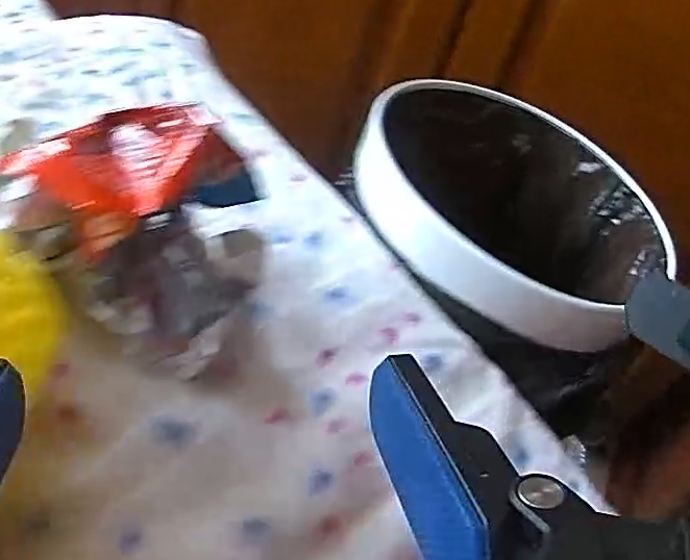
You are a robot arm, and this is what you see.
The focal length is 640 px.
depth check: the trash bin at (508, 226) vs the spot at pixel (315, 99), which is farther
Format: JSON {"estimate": "spot at pixel (315, 99)"}
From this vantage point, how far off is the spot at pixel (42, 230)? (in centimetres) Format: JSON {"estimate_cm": 19}
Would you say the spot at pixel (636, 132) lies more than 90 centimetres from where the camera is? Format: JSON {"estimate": false}
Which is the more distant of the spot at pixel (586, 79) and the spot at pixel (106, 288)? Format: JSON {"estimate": "spot at pixel (586, 79)"}
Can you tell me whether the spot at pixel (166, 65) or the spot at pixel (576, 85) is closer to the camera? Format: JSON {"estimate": "spot at pixel (166, 65)"}
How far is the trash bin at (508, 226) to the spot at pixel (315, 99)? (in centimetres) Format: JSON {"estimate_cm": 41}
